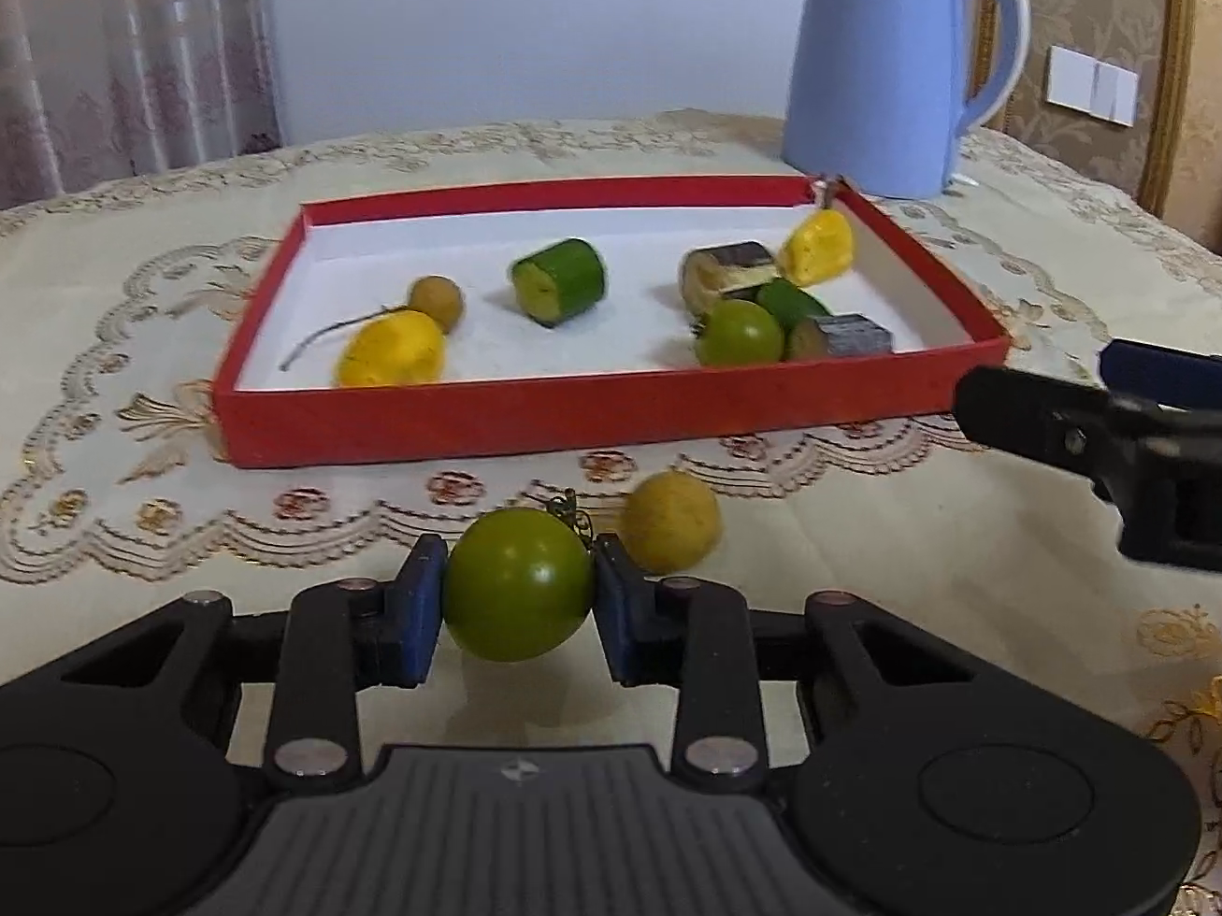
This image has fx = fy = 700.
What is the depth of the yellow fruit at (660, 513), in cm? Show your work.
Real size ≈ 2.8 cm
Opposite edges: (635, 488), (704, 557)
Size in the image = √((704 - 635)² + (557 - 488)²) = 98 px
Depth = focal length × real size / size in the image = 700 × 2.8 / 98 = 20.0 cm
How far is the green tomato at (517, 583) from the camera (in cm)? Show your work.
Real size ≈ 3.0 cm
Opposite edges: (517, 508), (517, 660)
Size in the image = 660 - 508 = 152 px
Depth = focal length × real size / size in the image = 700 × 3.0 / 152 = 13.8 cm
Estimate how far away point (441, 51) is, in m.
1.17
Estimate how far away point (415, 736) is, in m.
0.16
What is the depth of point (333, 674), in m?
0.07
